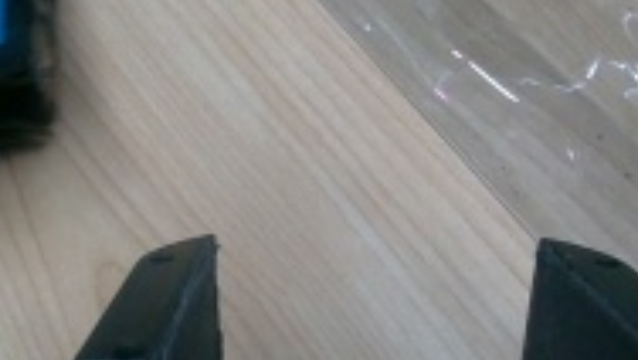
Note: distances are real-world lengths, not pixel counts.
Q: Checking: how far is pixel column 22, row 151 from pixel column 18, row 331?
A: The distance is about 45 mm.
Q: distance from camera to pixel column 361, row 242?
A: 163 mm or so.
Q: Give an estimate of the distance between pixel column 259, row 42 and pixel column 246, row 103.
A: It's about 21 mm.
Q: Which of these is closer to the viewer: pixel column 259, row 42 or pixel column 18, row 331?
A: The nearer one is pixel column 18, row 331.
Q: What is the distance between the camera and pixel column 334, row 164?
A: 175 mm.
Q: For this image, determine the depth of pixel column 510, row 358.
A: It's roughly 150 mm from the lens.
